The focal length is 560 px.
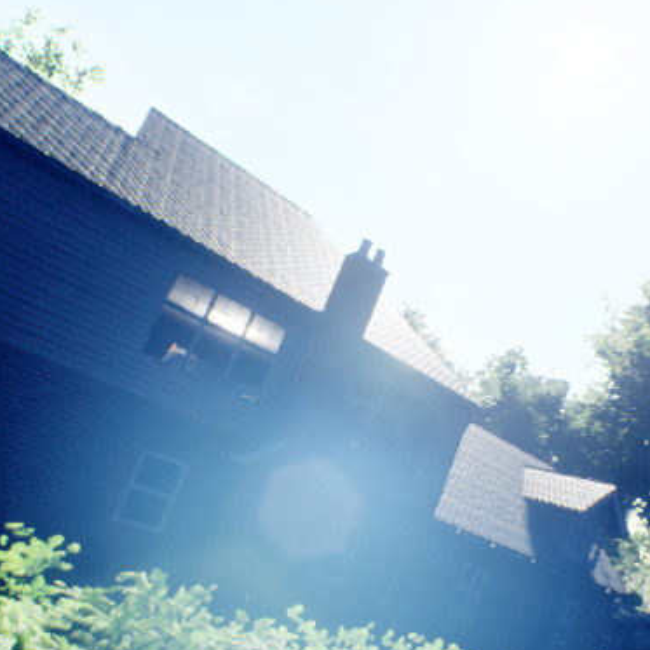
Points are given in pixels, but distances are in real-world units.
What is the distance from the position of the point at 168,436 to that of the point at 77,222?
4557 millimetres

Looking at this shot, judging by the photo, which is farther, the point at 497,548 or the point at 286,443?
the point at 497,548

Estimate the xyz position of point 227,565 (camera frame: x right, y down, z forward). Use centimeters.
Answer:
(-213, 532, 1181)

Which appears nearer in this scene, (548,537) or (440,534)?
(440,534)

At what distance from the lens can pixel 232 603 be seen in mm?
11791

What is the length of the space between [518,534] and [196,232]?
13.6 meters

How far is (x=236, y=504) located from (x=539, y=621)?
1213 centimetres

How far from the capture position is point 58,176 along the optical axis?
11.5 m

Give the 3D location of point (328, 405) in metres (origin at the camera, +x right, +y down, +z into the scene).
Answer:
(0.11, 1.98, 13.21)

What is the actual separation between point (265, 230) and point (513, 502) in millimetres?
12615

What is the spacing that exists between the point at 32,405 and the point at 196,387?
3089 millimetres

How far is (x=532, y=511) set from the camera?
19.5m

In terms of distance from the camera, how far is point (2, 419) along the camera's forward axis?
10.7 meters

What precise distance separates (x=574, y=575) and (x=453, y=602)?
5.17 meters

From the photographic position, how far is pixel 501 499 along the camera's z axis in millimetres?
18583

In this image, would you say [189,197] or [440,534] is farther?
[440,534]

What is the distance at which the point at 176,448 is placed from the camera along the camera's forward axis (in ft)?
39.8

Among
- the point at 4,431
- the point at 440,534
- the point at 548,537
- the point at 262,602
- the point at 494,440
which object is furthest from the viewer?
the point at 494,440

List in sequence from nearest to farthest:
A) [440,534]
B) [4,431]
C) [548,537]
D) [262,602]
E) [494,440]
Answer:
[4,431] → [262,602] → [440,534] → [548,537] → [494,440]

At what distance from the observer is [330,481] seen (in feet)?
42.4

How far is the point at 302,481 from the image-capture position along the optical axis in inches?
503

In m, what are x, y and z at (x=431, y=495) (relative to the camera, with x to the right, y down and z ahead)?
(3.06, 4.93, 15.23)

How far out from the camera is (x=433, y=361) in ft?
53.5
